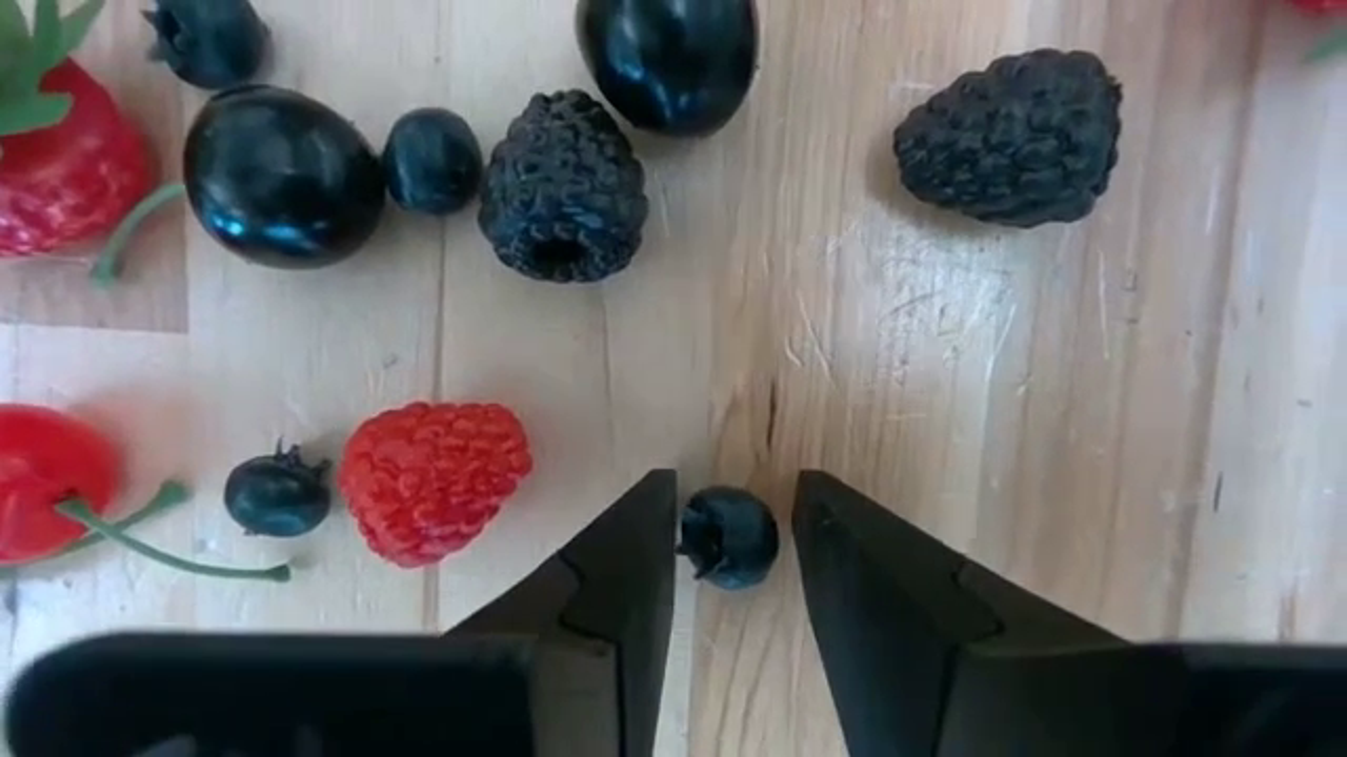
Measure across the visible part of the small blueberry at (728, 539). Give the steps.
Actual size ~ 1.5 cm
Edge pixels: (725, 587), (732, 489)
Size in pixels = sqrt((732 - 725)**2 + (587 - 489)**2) = 98 px
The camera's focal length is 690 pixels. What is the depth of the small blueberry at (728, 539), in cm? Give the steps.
Distance = focal length * actual size / size in pixels = 690 * 1.5 / 98 = 10.6 cm
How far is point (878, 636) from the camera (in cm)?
7.4
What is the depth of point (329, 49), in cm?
10.4
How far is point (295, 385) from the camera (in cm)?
11.1
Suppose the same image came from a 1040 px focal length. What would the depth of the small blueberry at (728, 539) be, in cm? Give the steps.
Distance = focal length * actual size / size in pixels = 1040 * 1.5 / 98 = 15.9 cm
